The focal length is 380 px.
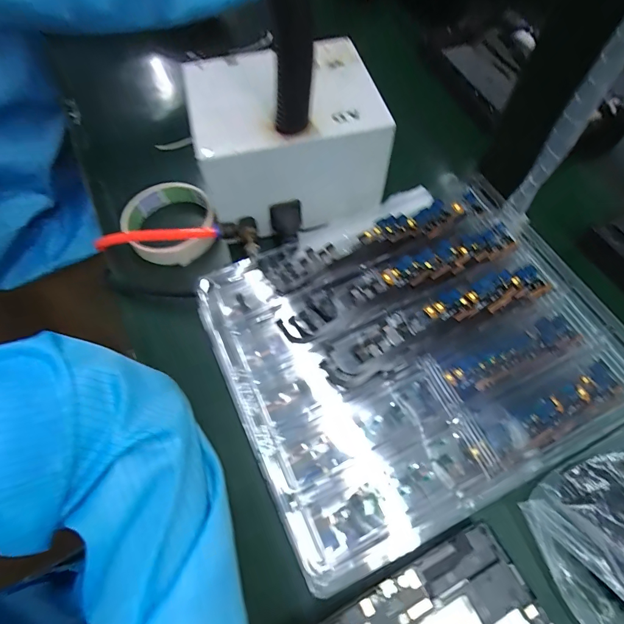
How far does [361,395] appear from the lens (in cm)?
26.5

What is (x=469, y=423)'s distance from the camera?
263 mm

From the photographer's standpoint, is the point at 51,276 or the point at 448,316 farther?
the point at 51,276

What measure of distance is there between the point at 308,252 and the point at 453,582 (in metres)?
0.24

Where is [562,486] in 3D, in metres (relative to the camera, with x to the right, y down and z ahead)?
(0.174, 0.121, 0.265)

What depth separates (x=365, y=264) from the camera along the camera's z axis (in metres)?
0.30

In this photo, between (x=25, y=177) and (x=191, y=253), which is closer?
(x=191, y=253)

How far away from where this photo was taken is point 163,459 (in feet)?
0.73

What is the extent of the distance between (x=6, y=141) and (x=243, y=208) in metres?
0.35

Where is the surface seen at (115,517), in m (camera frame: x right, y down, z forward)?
(-0.109, 0.114, 0.211)

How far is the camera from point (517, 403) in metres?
0.27

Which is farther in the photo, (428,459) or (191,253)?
(191,253)

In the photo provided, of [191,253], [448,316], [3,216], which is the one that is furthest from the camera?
[3,216]

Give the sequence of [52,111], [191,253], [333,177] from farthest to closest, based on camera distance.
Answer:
[52,111], [191,253], [333,177]

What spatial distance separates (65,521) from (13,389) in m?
0.08

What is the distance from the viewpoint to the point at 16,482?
0.19 meters

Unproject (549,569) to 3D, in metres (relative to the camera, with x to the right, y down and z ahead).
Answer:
(0.151, 0.163, 0.242)

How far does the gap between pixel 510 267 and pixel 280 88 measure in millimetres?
217

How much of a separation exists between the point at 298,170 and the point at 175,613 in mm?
300

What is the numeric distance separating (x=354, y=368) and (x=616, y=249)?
10.17 inches

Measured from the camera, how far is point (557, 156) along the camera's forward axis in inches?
11.05

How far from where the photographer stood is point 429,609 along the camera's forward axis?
0.22 m

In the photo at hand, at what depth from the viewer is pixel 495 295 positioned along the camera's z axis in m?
0.29
